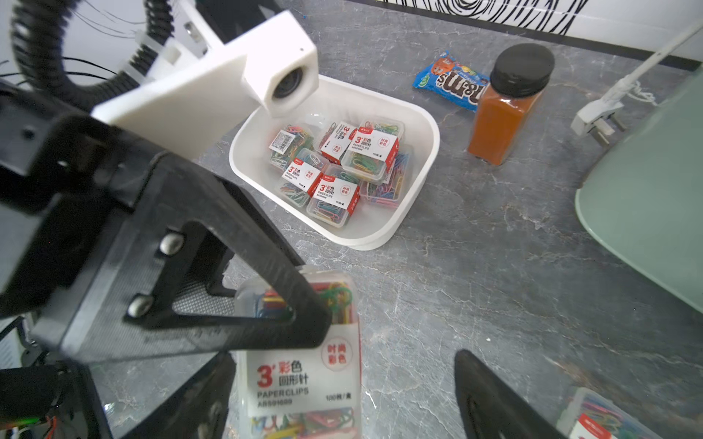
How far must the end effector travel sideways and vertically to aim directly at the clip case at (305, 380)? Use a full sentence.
Lining up the fingers on the clip case at (305, 380) means moving them 0.017 m left and 0.012 m down.
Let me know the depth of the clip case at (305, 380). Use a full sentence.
From the viewpoint of this photo, the clip case at (305, 380) is 0.100 m away.
